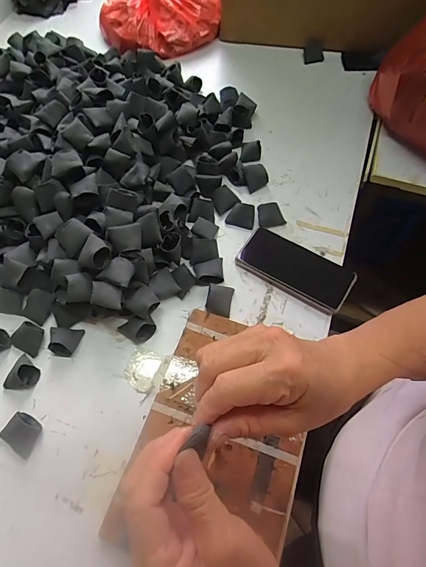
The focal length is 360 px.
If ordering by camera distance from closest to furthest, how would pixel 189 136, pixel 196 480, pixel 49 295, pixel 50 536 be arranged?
pixel 196 480, pixel 50 536, pixel 49 295, pixel 189 136

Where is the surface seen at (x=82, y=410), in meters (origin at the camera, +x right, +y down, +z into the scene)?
(-0.159, 0.156, 0.445)

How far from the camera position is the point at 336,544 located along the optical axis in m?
0.363

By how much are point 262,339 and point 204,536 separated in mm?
106

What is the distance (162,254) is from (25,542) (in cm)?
36.7

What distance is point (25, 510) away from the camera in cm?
39.8

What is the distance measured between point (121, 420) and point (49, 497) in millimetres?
107

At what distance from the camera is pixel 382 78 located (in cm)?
63.7

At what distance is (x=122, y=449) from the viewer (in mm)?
425

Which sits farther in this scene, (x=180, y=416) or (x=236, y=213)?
(x=236, y=213)

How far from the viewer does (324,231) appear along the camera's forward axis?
57.1cm

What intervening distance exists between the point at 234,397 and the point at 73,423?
1.031 feet

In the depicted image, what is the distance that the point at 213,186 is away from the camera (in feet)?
1.943

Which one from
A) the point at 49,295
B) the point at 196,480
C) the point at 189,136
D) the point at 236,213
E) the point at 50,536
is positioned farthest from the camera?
the point at 189,136

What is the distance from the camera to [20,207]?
1.755 feet

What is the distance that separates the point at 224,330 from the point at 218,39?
0.670m

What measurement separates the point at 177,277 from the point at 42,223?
20.0cm

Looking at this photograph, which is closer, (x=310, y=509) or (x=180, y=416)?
(x=180, y=416)

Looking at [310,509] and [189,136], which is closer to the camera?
[310,509]

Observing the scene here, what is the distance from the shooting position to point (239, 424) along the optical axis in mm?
218

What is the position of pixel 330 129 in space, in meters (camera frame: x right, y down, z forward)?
(0.234, -0.307, 0.725)

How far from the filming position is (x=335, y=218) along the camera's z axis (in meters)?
0.584

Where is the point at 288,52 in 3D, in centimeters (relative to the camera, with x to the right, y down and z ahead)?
(15.9, -48.6, 76.6)
